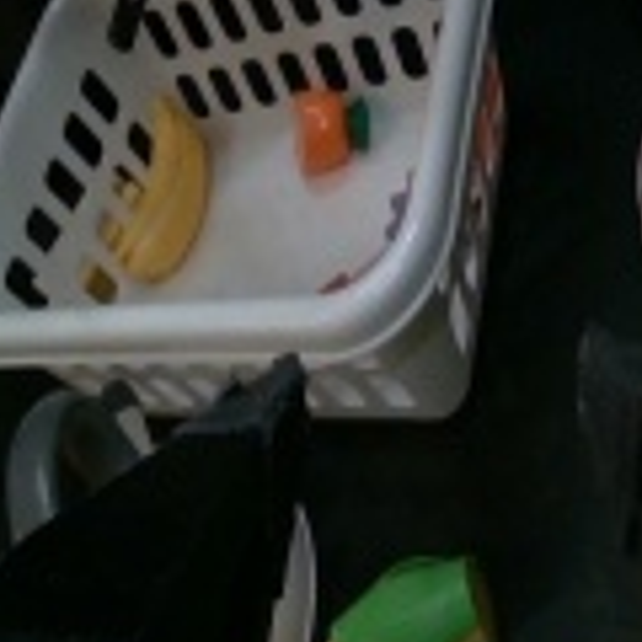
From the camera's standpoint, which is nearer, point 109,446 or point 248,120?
point 109,446

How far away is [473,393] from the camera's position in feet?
1.25

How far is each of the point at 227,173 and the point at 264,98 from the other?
0.04 meters

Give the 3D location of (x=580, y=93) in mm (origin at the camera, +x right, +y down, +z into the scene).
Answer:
(133, -88, 419)

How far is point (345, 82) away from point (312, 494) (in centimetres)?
19.0

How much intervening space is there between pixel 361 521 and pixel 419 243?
127 millimetres

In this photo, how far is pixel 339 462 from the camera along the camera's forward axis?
401 mm

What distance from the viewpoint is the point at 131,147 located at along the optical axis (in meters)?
0.53

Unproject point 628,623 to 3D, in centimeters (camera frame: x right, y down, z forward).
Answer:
(11.5, 8.5, 30.6)

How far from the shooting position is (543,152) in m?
0.42

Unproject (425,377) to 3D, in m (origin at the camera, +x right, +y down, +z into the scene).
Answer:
(0.045, 0.018, 0.357)

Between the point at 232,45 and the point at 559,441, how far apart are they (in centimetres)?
25.9

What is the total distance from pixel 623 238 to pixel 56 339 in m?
0.25

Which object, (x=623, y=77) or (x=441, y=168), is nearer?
(x=441, y=168)

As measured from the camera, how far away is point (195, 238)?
1.687ft

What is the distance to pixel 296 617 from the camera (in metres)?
0.37

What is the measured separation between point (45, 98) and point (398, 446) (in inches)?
9.82

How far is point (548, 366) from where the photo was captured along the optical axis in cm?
36.6

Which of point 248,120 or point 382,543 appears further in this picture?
point 248,120

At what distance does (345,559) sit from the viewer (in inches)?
14.92

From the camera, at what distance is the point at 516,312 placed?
1.265 feet
